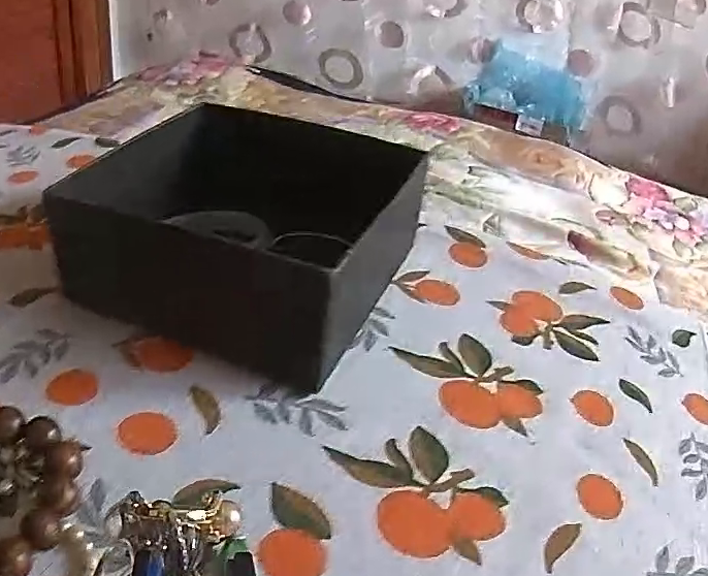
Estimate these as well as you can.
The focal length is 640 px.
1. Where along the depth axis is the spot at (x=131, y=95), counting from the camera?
130 cm
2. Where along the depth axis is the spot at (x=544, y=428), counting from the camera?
25 cm
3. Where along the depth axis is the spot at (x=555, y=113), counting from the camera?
190 cm
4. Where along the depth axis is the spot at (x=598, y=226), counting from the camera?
115 cm
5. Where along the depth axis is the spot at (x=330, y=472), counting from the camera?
21 cm
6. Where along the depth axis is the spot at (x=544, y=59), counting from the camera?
195 cm
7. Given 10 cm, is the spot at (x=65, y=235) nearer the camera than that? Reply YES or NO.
NO
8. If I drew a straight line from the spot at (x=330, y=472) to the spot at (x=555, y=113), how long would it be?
192 cm
